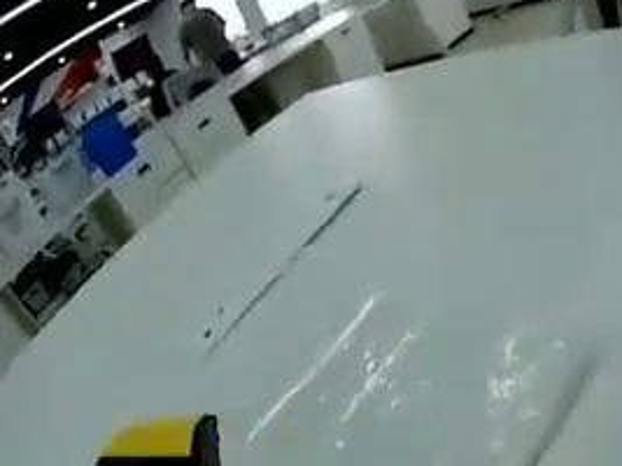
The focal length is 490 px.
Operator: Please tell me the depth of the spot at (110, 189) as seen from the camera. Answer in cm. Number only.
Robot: 219.2
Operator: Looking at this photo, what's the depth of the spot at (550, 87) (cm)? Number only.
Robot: 57.2
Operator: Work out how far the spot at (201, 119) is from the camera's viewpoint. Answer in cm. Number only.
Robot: 244.8
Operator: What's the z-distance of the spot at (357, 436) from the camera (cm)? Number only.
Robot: 30.4
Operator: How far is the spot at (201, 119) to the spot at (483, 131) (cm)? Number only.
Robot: 208.7
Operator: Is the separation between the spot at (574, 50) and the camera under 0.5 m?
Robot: Nope.
